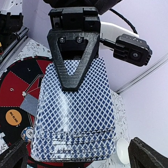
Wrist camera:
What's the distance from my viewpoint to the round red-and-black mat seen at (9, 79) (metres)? Looking through the camera, the round red-and-black mat seen at (9, 79) is about 0.354 m away.
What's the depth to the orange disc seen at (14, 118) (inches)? The camera sees the orange disc seen at (14, 118) at a depth of 11.8 in.
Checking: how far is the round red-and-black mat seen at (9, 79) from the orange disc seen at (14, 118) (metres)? The vector from the round red-and-black mat seen at (9, 79) to the orange disc seen at (14, 118) has a length of 0.134 m.
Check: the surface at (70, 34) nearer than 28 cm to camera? yes
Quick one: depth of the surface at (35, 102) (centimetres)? The z-distance from the camera to the surface at (35, 102) is 37.9 cm.
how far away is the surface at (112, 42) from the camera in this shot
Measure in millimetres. Seen from the camera, the surface at (112, 42) lies at a depth of 169 mm.
